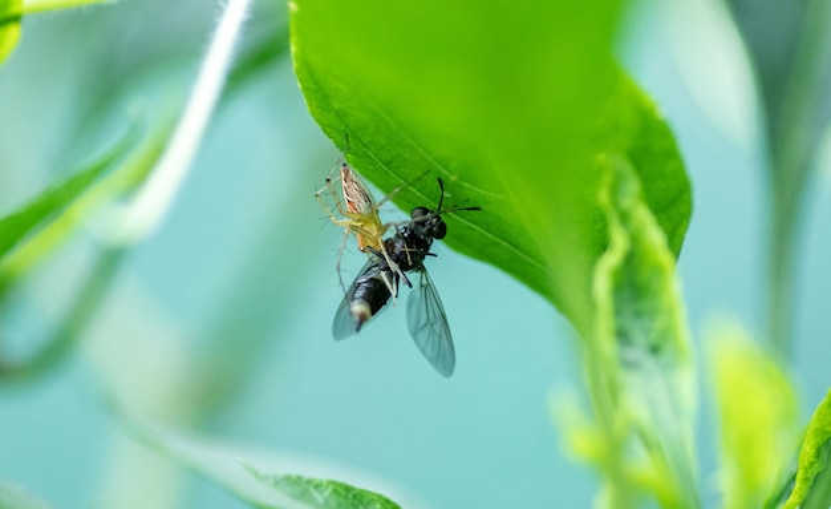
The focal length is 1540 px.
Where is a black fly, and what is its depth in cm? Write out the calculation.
Location: (393, 274)
Edges: (425, 356), (438, 181)
Apparent span = sqrt((438 - 425)^2 + (356 - 181)^2) = 175 px
Actual span ≈ 1.8 cm
Depth = focal length * actual span / apparent span = 1540 * 1.8 / 175 = 15.8 cm
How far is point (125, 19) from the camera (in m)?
0.195
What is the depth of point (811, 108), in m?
0.147
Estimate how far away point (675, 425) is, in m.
0.110
